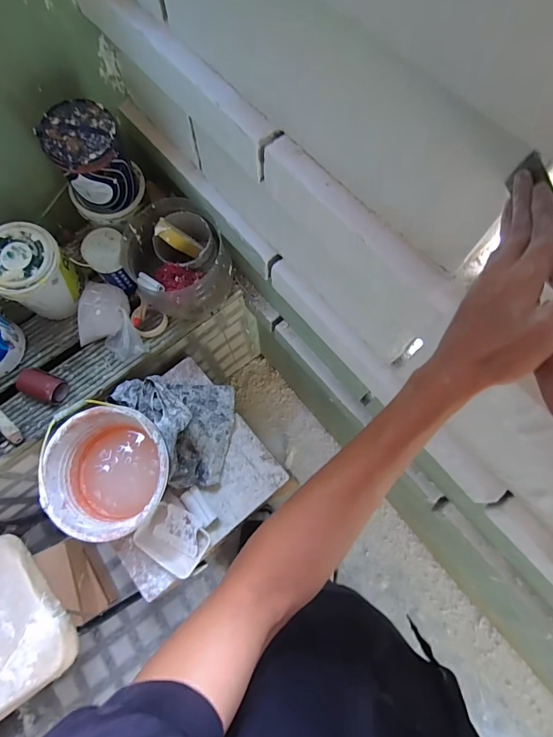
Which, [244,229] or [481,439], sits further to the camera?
[244,229]

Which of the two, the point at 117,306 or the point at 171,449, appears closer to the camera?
the point at 171,449

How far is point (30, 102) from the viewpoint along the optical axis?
0.815 metres

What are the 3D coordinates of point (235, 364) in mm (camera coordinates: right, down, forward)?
(-157, -16, 1456)

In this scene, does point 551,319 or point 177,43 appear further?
point 177,43

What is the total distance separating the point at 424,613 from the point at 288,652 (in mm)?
1185

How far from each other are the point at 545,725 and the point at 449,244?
5.242 ft

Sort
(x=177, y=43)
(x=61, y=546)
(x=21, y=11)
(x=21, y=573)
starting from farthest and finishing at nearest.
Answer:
(x=61, y=546) → (x=21, y=573) → (x=21, y=11) → (x=177, y=43)

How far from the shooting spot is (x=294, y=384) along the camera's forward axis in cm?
151.8

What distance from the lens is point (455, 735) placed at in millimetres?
372

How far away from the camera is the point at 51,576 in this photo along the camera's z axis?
1111 mm

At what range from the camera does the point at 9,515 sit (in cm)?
109.5

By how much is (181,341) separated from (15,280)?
1.330 ft

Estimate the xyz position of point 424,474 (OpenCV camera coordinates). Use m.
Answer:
(0.357, 0.256, 0.922)

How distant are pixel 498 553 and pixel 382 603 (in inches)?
23.53

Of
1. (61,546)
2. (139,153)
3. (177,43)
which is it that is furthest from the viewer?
(61,546)

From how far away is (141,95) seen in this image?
87.9cm

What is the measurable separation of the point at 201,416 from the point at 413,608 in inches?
39.15

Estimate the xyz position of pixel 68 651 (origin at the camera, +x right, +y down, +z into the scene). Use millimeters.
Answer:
(-460, 625, 842)

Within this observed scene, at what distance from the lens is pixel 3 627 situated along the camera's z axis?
2.750 ft

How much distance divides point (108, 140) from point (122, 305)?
14.79 inches

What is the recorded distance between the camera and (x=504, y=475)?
0.629 meters

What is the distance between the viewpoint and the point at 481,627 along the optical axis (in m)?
1.259
